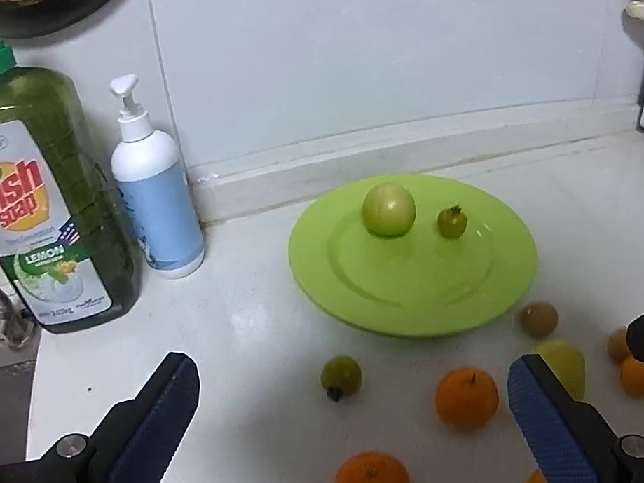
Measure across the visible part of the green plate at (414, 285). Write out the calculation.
True size ≈ 22.0 cm
Edge pixels: (289, 255), (536, 255)
Size in pixels = 536 - 289 = 247 px
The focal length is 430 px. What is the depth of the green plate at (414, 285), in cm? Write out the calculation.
Distance = focal length × true size / size in pixels = 430 × 22.0 / 247 = 38.3 cm
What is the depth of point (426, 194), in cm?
45.1
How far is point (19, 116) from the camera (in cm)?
21.7
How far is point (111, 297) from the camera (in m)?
0.326
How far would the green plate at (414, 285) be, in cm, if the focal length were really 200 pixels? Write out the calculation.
Distance = focal length × true size / size in pixels = 200 × 22.0 / 247 = 17.8 cm
